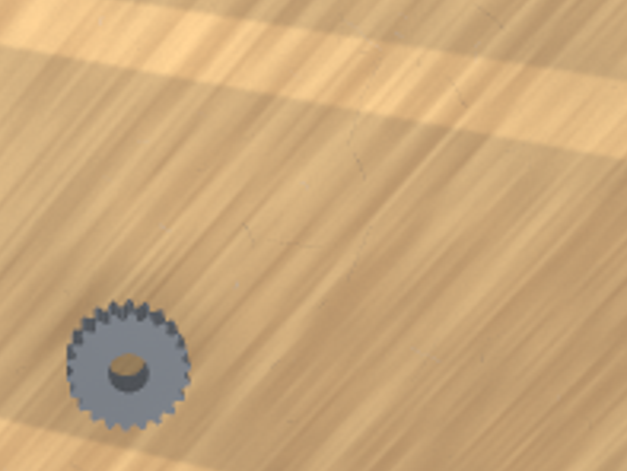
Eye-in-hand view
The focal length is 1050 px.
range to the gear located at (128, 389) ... 10.7in
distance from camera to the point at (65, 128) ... 10.4in
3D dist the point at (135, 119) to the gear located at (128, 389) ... 2.8in
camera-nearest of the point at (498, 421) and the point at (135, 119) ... the point at (135, 119)
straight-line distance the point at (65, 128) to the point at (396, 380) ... 4.5in
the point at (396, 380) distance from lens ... 11.8in
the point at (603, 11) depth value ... 11.3in
